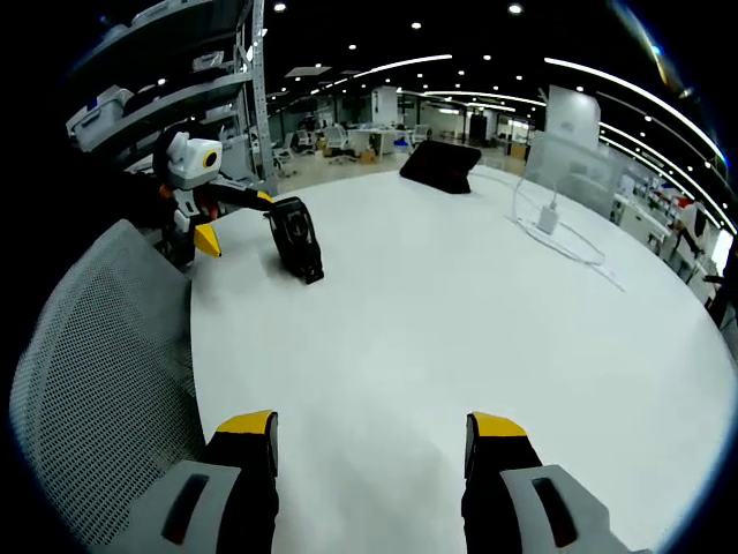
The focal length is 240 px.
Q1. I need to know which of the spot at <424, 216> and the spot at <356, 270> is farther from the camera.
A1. The spot at <424, 216> is deeper.

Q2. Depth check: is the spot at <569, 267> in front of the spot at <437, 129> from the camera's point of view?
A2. Yes

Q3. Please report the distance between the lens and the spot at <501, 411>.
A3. Close to 6.1 inches.

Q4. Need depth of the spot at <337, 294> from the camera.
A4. Roughly 10.3 inches from the viewpoint.

